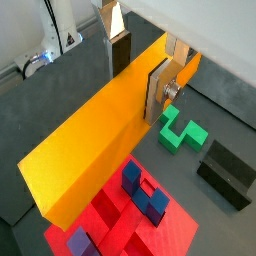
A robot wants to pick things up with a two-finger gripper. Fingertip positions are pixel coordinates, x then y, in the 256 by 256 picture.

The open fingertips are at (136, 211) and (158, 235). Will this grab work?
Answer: No

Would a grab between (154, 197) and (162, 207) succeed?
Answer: No

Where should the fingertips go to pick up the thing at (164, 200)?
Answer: [[145, 195], [166, 218]]

